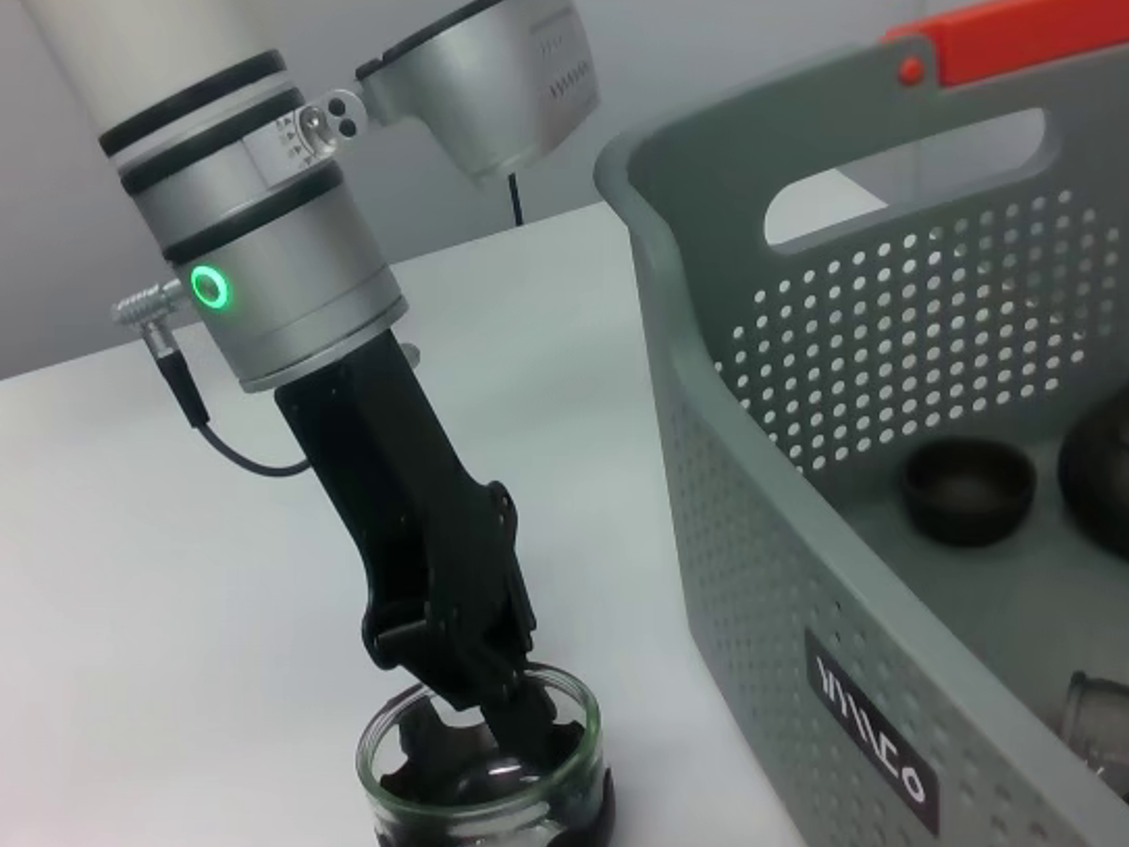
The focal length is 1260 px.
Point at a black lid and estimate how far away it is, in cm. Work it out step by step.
Position in the image: (967, 492)
Endpoints: (966, 438), (966, 546)
Apparent size = 546 - 438 = 108 px
Actual size ≈ 4.4 cm
Depth = focal length * actual size / apparent size = 1260 * 4.4 / 108 = 51.3 cm
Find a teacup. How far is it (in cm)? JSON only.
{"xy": [487, 787], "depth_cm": 39.2}
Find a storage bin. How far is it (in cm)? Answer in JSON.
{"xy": [820, 506], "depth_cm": 28.9}
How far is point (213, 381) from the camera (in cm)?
68.7
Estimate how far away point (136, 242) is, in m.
0.810
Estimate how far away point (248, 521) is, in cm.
58.0
